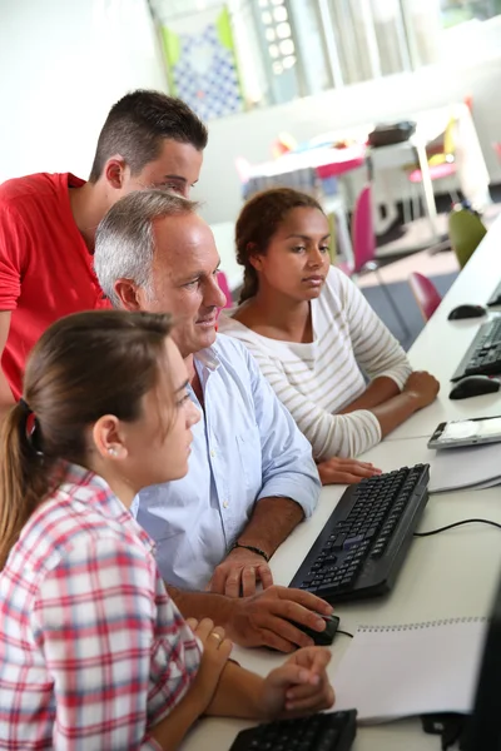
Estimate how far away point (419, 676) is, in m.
1.231
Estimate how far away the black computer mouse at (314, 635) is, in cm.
136.6
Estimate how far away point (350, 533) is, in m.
1.607
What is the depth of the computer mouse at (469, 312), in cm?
307.7
